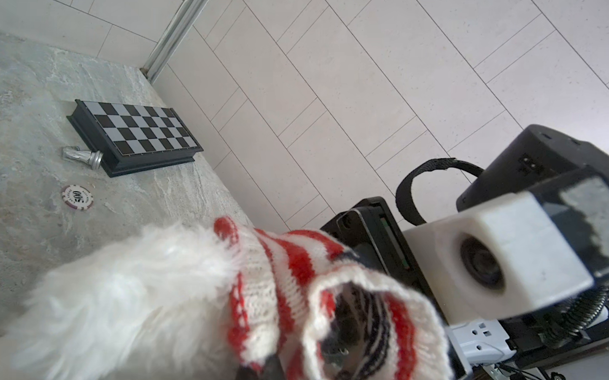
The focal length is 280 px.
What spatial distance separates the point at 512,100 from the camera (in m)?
0.626

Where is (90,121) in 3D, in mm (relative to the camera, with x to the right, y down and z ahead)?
(-349, -104, 415)

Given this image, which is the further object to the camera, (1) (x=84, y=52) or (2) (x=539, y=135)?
(1) (x=84, y=52)

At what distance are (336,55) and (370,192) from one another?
306 mm

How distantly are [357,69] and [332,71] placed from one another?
0.054 meters

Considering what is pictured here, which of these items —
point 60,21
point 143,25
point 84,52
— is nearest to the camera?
point 60,21

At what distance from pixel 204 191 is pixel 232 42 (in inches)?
14.50

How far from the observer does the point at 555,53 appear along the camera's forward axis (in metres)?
0.602

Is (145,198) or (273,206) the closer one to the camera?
(145,198)

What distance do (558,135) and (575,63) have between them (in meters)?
0.566

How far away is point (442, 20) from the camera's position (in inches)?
24.65

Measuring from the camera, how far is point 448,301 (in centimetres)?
15.9

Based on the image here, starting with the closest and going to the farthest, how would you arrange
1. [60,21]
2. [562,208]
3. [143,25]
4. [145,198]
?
1. [562,208]
2. [145,198]
3. [60,21]
4. [143,25]

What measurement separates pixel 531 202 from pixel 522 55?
0.646m

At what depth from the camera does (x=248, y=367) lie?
0.078 metres

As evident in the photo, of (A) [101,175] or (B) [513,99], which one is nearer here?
(A) [101,175]

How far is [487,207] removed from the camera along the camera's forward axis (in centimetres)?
10.9

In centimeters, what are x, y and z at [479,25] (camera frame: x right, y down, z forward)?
(32.2, -29.2, 61.6)

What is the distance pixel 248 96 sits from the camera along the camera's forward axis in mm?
733

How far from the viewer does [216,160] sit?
0.780 metres

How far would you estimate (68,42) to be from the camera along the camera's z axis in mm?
531

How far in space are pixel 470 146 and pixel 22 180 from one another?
30.62 inches

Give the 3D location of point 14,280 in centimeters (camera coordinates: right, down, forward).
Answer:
(-30.5, 8.8, 24.8)
